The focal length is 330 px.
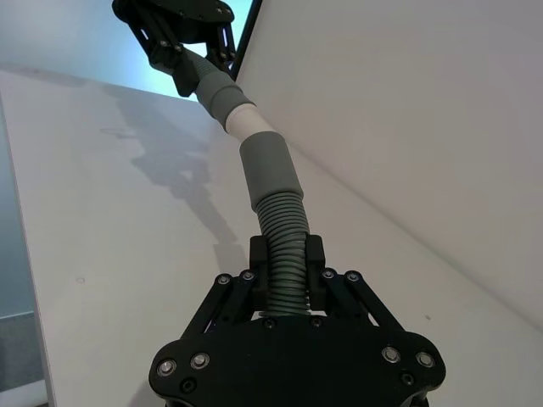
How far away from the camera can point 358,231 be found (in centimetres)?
49.6

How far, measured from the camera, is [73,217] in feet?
1.014

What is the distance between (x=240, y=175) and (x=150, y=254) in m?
0.243

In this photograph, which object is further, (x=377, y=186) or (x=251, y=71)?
(x=251, y=71)

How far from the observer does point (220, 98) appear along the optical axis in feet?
0.727

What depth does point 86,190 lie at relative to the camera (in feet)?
1.152

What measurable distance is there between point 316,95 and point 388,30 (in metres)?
0.186

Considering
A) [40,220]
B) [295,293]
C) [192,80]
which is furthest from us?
[40,220]

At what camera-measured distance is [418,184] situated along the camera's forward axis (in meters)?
0.561

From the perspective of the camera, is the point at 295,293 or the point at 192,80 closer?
the point at 295,293

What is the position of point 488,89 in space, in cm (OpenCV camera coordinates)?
(30.8, -16.3, 47.3)

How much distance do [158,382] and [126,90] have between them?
2.267 ft

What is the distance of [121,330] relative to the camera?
8.70 inches

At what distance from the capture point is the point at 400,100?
57.6 centimetres

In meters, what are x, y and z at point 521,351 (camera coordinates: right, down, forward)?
(0.294, 0.175, 0.391)

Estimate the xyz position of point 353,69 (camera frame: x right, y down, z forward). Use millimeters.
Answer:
(156, -261, 644)

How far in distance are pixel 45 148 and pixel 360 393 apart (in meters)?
0.439

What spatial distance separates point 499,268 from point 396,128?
273 mm

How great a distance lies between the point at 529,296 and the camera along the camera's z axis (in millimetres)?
449

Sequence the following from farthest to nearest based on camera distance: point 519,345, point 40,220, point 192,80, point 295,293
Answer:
point 519,345, point 40,220, point 192,80, point 295,293

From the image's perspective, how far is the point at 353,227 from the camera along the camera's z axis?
50.5 centimetres

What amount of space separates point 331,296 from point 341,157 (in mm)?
565

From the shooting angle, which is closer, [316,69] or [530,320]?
[530,320]
